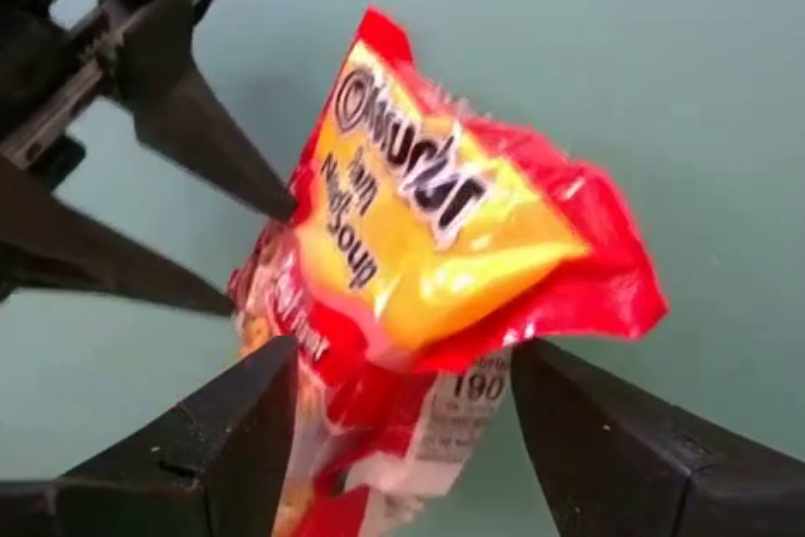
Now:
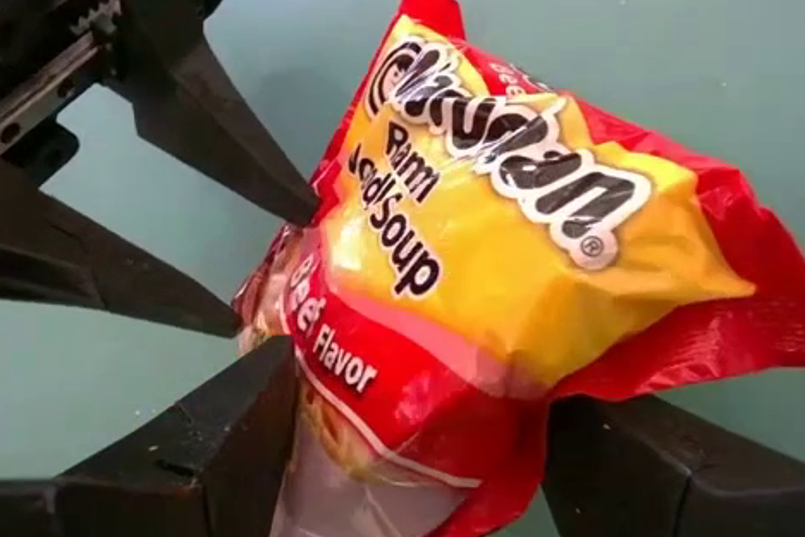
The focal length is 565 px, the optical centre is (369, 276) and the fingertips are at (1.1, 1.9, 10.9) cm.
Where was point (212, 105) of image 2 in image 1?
[202, 118]
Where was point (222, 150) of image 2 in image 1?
[212, 156]
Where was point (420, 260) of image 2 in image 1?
[366, 263]
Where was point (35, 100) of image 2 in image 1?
[52, 121]
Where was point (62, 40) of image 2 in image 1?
[72, 67]
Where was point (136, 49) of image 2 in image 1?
[136, 75]
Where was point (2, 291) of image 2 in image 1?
[31, 283]
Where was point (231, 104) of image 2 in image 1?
[218, 118]
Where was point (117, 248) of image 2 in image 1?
[131, 248]
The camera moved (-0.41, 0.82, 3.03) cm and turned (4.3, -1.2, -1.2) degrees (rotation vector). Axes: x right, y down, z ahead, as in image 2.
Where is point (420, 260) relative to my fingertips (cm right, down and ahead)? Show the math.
In image 1: (366, 263)
Lens distortion: small
With the camera's turn undone = (366, 263) rotated by (-4.3, 1.2, 1.2) degrees = (378, 305)
Parallax in y = 305 - 260 = 45 px
Pixels from centre = 305 - 276 = 29 px
Depth = (focal length · move down - pixels from centre · move ahead) / parallax = (565 · 0.82 - 29 · 3.03) / 45 = (463.3 - 87.87) / 45 = 375.43 / 45 = 8.3 cm
Right of the camera = (x - centre x) · depth / focal length = (420 - 369) · 8.3 / 565 = 0.7 cm
Down from the camera = (y - centre y) · depth / focal length = (260 - 276) · 8.3 / 565 = -0.2 cm
From the fingertips = (right, down, depth) - fingertips = (0.7, -0.2, 8.3) - (1.1, 1.9, 10.9) = (-0.4, -2.1, -2.6) cm
Between the fingers? no
